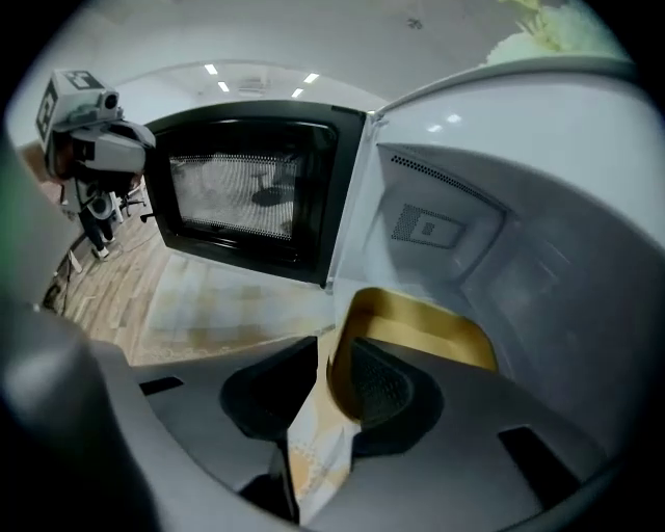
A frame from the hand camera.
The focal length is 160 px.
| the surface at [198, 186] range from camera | 0.185 meters |
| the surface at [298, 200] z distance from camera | 0.199 meters |
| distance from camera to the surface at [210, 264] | 0.260 meters |
